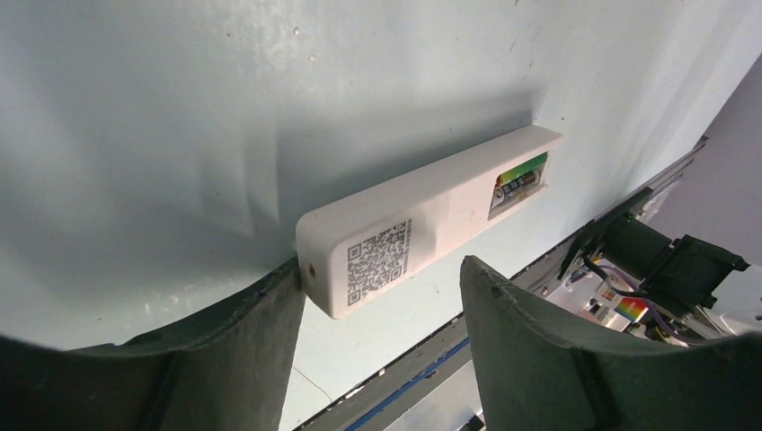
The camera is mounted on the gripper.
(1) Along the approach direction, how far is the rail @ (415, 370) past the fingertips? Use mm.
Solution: 29
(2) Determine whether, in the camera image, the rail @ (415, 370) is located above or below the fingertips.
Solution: below
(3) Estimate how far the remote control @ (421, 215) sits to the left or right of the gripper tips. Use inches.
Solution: right by 0.6
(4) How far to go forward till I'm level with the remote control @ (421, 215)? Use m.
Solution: 0.008
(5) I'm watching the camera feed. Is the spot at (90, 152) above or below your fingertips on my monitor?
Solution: above
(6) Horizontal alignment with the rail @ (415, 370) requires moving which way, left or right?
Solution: right
